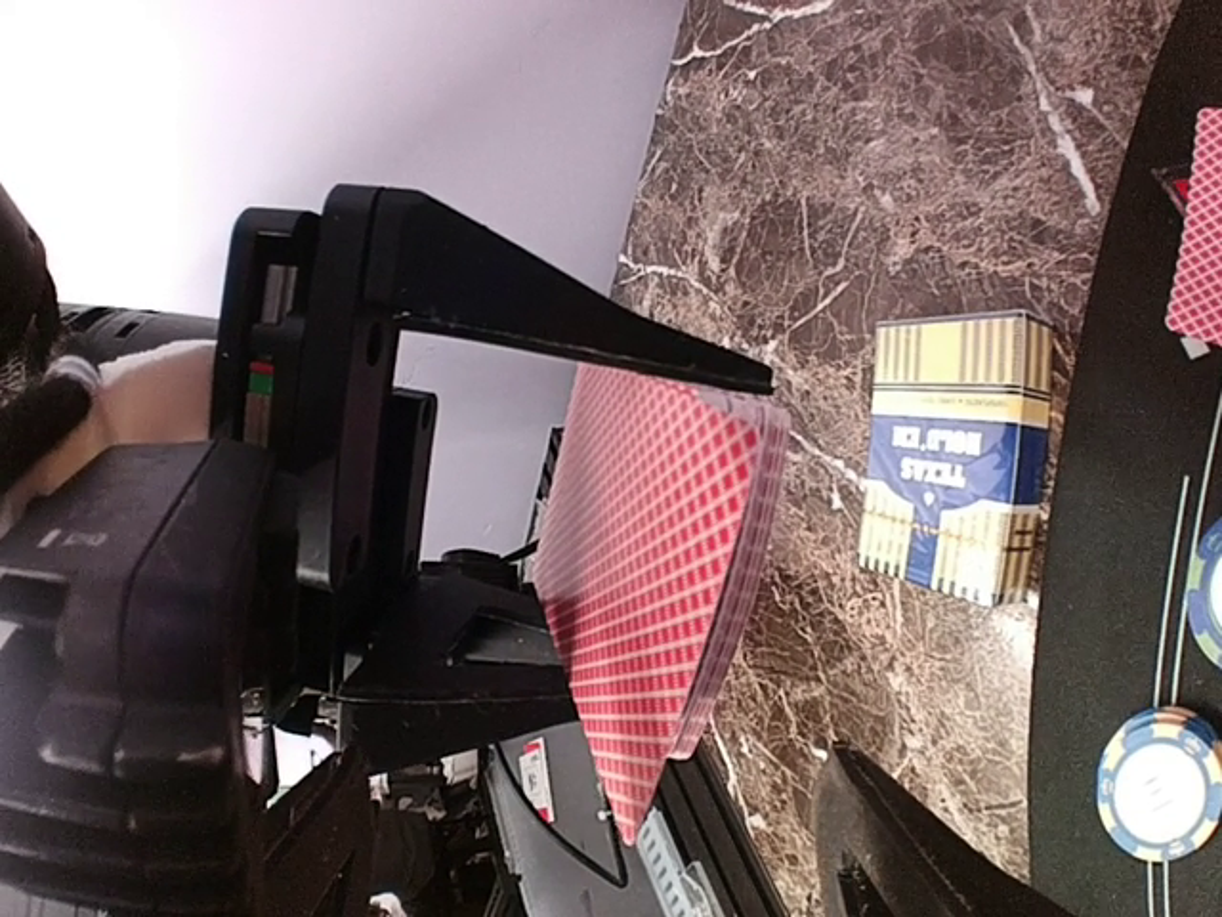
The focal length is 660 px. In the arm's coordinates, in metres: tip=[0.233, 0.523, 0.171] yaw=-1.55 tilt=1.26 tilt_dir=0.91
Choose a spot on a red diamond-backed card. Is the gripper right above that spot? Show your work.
Red diamond-backed card: at (669, 469)
Where the gripper would land: (1077, 670)
Offset right in the picture ≈ 0.012 m (measured parallel to the ground, though from here the point appears left of the landing spot)
Offset up in the picture ≈ 0.050 m
Picture right, in the arm's axes = (cos(yaw), sin(yaw)) = (cos(-1.55), sin(-1.55)) = (0.021, -1.000)
Picture up, in the arm's axes = (-sin(yaw), cos(yaw)) = (1.000, 0.021)
Move = offset right × picture right + offset up × picture up = 0.012 × (0.021, -1.000) + 0.050 × (1.000, 0.021) = (0.050, -0.011) m
Goal = tip + move = (0.233, 0.523) + (0.050, -0.011) = (0.283, 0.512) m
Distance to move = √(0.050² + (-0.011)²) = 0.051 m
Lined up (within 0.02 m)? 0.051 ≥ 0.02, so no
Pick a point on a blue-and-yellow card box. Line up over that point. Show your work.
Blue-and-yellow card box: at (965, 381)
Where the gripper would land: (1077, 670)
Offset right in the picture ≈ -0.023 m
Offset up in the picture ≈ 0.092 m
Picture right, in the arm's axes = (cos(yaw), sin(yaw)) = (cos(-1.55), sin(-1.55)) = (0.021, -1.000)
Picture up, in the arm's axes = (-sin(yaw), cos(yaw)) = (1.000, 0.021)
Move = offset right × picture right + offset up × picture up = -0.023 × (0.021, -1.000) + 0.092 × (1.000, 0.021) = (0.092, 0.025) m
Goal = tip + move = (0.233, 0.523) + (0.092, 0.025) = (0.325, 0.548) m
Distance to move = √(0.092² + 0.025²) = 0.095 m
Lined up before moving (within 0.02 m)? 0.095 ≥ 0.02, so no
